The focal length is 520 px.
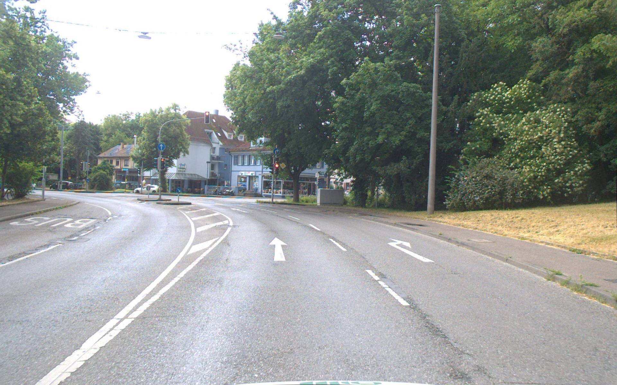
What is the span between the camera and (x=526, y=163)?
25.3m

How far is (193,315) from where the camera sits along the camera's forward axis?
6.12 meters

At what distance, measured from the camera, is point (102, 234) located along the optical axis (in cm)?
1603

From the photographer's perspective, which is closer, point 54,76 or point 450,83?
point 450,83

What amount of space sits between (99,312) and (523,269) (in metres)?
7.58

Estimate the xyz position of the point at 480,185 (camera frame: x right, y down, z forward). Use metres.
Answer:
(7.88, -0.17, 24.51)

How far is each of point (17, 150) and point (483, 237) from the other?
87.0 feet

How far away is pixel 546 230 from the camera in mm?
15095

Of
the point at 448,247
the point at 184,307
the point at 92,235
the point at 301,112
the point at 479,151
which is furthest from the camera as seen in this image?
the point at 301,112

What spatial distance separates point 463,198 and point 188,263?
18.3 m

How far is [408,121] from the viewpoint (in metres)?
27.3

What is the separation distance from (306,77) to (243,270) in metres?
23.2

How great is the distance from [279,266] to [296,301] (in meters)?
2.97

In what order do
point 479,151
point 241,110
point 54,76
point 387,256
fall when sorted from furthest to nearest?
point 54,76 > point 241,110 > point 479,151 > point 387,256

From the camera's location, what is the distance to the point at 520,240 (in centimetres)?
1463

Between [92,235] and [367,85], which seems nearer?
[92,235]

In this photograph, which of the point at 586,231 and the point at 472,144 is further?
the point at 472,144

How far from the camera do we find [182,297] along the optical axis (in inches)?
279

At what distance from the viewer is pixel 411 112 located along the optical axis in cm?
2735

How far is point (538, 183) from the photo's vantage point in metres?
24.7

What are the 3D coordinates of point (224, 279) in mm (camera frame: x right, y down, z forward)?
(-1454, 1416, 8504)

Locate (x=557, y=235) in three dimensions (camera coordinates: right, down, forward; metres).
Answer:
(6.72, 1.21, 14.32)

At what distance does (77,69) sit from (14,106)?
85.3ft
